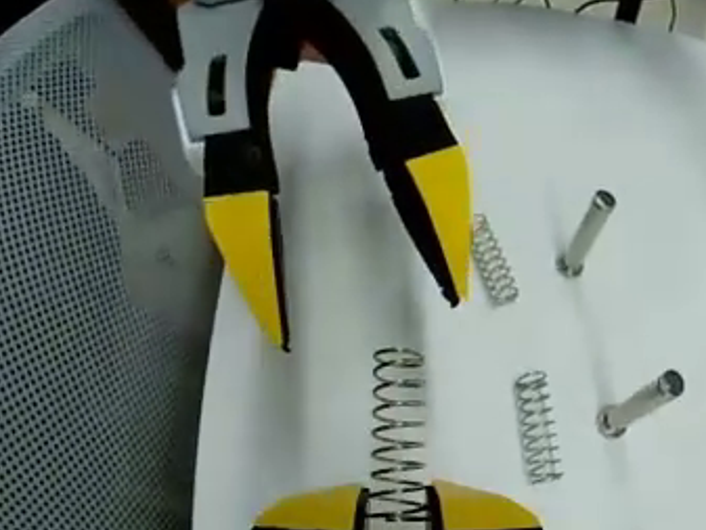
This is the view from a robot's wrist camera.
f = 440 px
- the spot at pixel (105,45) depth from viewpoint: 20 cm
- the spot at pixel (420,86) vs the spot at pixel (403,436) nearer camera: the spot at pixel (420,86)
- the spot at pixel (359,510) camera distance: 9 cm
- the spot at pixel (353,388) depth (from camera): 20 cm
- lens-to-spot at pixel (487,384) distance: 20 cm
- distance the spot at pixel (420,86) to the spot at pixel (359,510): 13 cm
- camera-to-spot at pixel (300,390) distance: 20 cm
